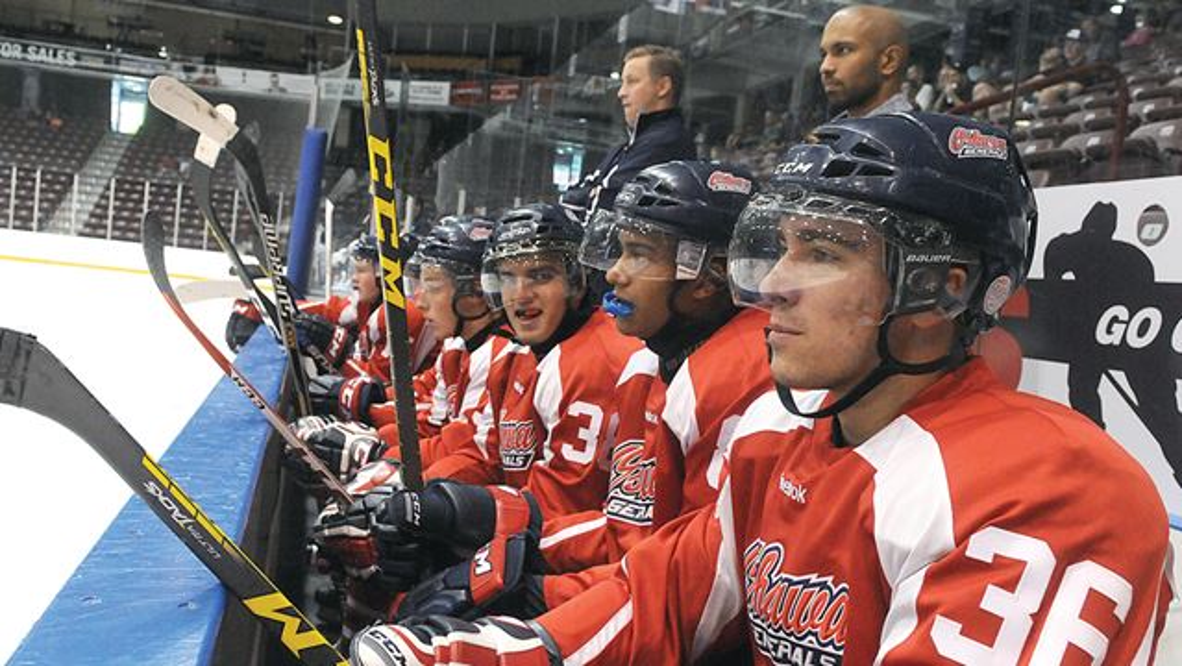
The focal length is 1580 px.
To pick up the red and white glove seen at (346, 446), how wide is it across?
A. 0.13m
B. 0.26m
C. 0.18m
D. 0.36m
C
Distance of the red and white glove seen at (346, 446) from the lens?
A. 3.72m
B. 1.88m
A
